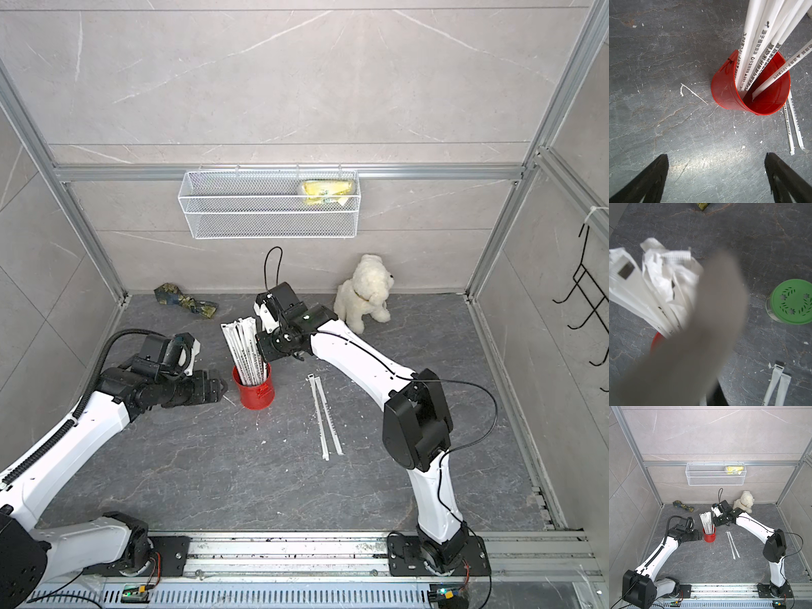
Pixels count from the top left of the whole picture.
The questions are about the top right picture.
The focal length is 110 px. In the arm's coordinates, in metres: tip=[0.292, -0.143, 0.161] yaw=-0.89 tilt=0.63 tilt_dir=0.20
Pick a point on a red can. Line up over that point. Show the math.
Red can: at (731, 94)
Where the gripper would land: (694, 129)
Error right in the image ≈ 0.041 m
Error up in the image ≈ 0.059 m
Image right, in the arm's axes = (cos(yaw), sin(yaw)) = (cos(-0.89), sin(-0.89)) = (0.629, -0.777)
Image up, in the arm's axes = (-sin(yaw), cos(yaw)) = (0.777, 0.629)
Move = error right × image right + error up × image up = 0.041 × (0.629, -0.777) + 0.059 × (0.777, 0.629) = (0.072, 0.005) m
Target = tip + move = (0.292, -0.143) + (0.072, 0.005) = (0.364, -0.138) m
Distance to move = √(0.072² + 0.005²) = 0.072 m
Lined up before the move (within 0.02 m)? 0.072 ≥ 0.02, so no
